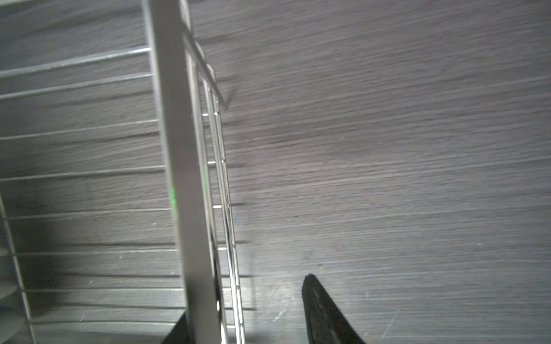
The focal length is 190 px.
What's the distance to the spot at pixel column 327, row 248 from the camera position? 15.8 cm
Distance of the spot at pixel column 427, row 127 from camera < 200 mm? yes
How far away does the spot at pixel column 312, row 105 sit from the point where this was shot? 14.6 cm
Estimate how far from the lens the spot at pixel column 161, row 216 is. 17.3 cm
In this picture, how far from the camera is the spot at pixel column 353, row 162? 14.8 cm
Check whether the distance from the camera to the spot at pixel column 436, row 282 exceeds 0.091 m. yes
